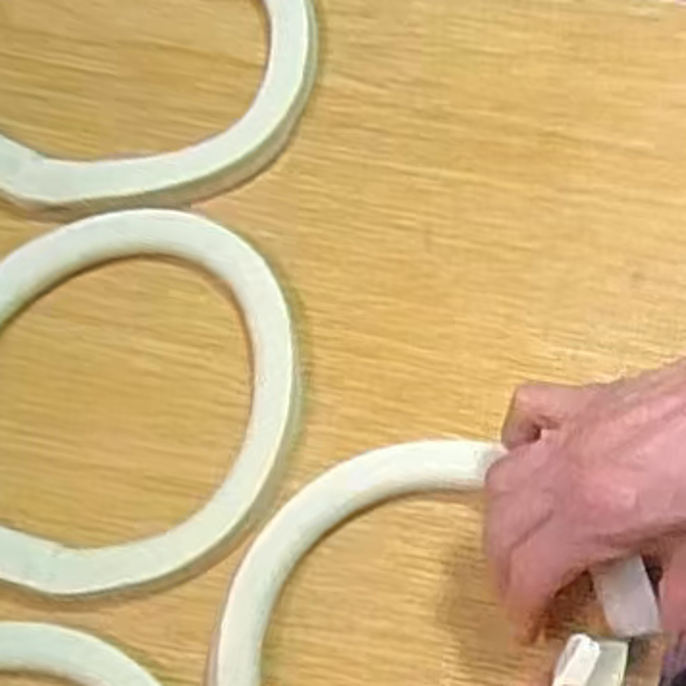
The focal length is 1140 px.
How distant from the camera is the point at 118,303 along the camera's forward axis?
53.4cm

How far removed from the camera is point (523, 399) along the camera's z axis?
1.382 ft

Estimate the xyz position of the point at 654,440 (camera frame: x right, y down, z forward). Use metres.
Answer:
(0.101, 0.031, 0.360)

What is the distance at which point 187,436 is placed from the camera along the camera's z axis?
501 mm

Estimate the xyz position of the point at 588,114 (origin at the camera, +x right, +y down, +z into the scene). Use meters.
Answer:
(0.118, -0.110, 0.542)

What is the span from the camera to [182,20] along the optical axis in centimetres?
60.3

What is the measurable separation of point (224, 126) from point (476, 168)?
129mm

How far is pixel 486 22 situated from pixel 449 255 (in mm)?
137

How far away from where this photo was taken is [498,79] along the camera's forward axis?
0.56 metres

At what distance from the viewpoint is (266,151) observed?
55.8 centimetres

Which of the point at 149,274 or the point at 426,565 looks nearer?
the point at 426,565

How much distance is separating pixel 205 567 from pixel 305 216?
0.558 ft

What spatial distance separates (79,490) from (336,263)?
15.0 cm

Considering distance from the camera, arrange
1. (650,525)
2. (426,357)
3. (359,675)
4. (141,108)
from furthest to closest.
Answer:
(141,108)
(426,357)
(359,675)
(650,525)

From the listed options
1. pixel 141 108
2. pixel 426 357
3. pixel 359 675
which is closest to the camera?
pixel 359 675

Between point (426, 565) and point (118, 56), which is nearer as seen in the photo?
point (426, 565)

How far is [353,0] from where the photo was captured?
59.2 centimetres

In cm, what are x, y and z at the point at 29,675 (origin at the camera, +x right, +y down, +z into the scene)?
(-12.3, 13.1, 45.9)

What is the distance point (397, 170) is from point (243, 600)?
0.22 meters

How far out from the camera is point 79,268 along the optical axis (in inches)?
21.13

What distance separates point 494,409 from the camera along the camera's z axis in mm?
483

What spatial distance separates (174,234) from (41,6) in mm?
173

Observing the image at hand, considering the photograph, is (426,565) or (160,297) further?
(160,297)
